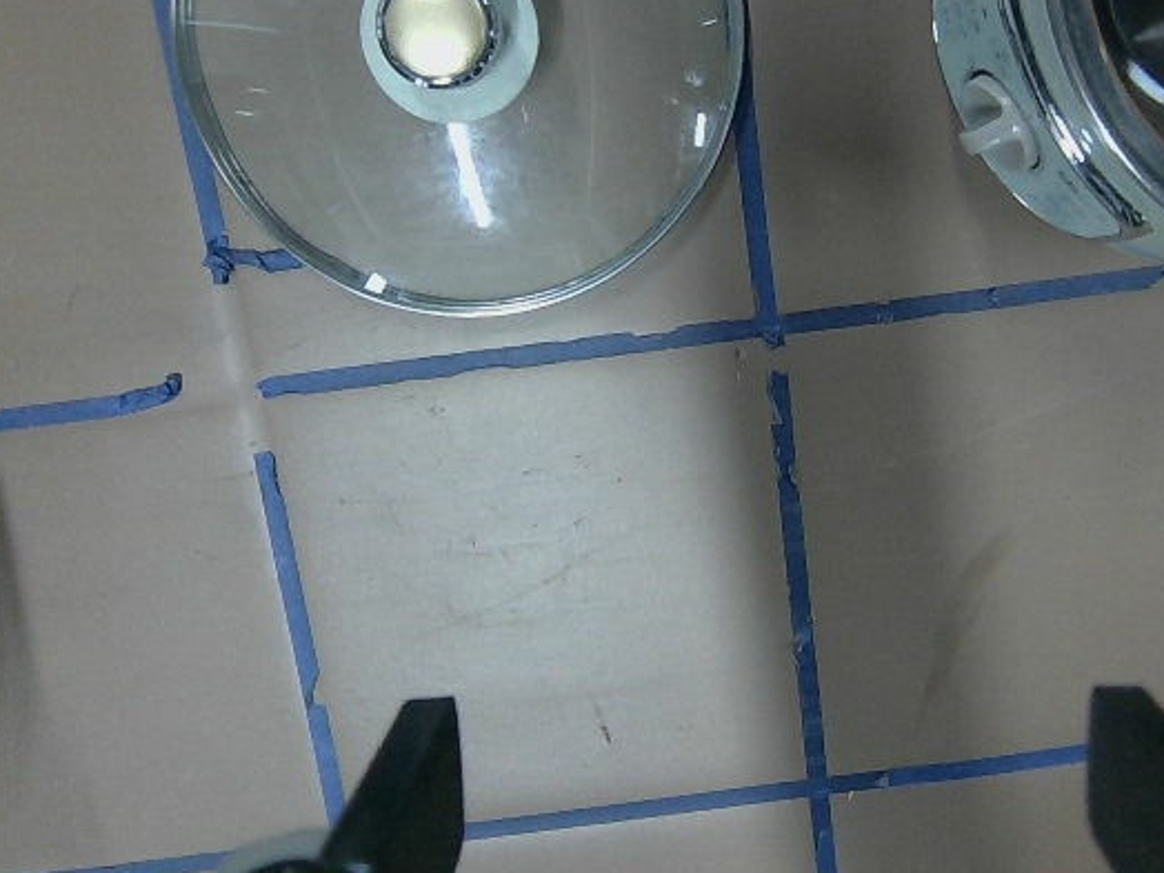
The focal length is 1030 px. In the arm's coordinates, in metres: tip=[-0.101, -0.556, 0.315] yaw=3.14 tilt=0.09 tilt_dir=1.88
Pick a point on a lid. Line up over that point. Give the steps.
Lid: at (303, 147)
Spot straight below the gripper: (694, 346)
Offset right in the image: about -0.168 m
Offset up in the image: about 0.092 m
Image right, in the arm's axes = (cos(yaw), sin(yaw)) = (cos(3.14), sin(3.14)) = (-1.000, 0.002)
Image up, in the arm's axes = (-sin(yaw), cos(yaw)) = (-0.002, -1.000)
Move = offset right * image right + offset up * image up = -0.168 * (-1.000, 0.002) + 0.092 * (-0.002, -1.000) = (0.168, -0.092) m
Target = tip + move = (-0.101, -0.556) + (0.168, -0.092) = (0.067, -0.648) m
Length of the move = sqrt(0.168^2 + (-0.092)^2) = 0.192 m
Already lined up (within 0.02 m)? 0.192 >= 0.02, so no
